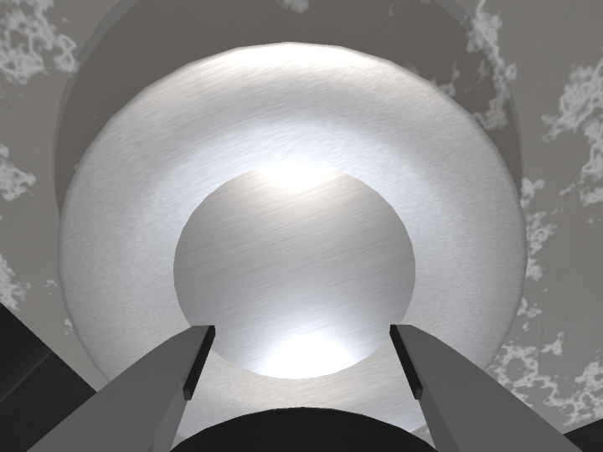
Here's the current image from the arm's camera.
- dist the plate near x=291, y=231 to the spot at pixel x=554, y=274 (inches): 6
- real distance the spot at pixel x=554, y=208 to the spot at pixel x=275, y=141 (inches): 6
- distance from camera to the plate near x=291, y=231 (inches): 7
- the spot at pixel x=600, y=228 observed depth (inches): 8
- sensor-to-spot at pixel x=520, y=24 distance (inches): 6
